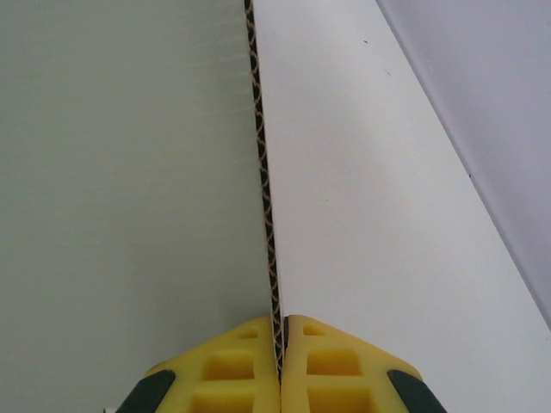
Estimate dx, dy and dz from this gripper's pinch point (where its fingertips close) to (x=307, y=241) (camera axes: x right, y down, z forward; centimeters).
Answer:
(2.5, -0.6, 19.2)

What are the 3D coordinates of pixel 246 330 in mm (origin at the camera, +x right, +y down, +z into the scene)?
(-7, 30, 81)

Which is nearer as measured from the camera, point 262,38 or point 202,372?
point 202,372

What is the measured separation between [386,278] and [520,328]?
0.193 meters

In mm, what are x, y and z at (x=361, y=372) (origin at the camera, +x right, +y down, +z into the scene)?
(16, 31, 63)

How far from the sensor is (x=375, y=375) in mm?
61

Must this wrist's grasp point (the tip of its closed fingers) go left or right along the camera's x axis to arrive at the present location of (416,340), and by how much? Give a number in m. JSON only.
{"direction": "right", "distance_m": 0.127}

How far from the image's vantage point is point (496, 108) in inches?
14.64

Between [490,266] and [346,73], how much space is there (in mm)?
268

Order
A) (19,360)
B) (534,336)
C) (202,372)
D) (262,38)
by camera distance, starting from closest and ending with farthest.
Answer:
1. (202,372)
2. (19,360)
3. (262,38)
4. (534,336)

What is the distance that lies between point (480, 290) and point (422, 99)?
226 mm

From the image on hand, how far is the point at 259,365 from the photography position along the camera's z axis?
6.7cm

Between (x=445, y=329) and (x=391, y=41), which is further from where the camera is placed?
(x=391, y=41)

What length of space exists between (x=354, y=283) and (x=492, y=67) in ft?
0.923

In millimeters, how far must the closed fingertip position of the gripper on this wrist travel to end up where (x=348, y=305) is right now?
209

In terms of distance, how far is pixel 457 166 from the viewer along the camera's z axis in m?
0.395

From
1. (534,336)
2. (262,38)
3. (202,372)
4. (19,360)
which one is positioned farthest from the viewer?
(534,336)

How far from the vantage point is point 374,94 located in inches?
14.38

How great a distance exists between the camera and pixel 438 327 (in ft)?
1.058

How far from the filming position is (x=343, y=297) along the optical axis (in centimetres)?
28.7

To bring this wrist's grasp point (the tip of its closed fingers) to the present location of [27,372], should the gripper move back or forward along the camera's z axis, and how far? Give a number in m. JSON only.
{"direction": "forward", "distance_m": 0.094}

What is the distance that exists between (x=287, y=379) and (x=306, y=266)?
22.2 centimetres

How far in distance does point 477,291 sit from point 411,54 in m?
0.287

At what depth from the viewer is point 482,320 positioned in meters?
0.350

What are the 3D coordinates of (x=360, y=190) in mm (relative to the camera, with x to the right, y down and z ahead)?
(80, -15, 323)

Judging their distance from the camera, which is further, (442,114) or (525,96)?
(442,114)

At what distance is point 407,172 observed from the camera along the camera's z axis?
0.357 m
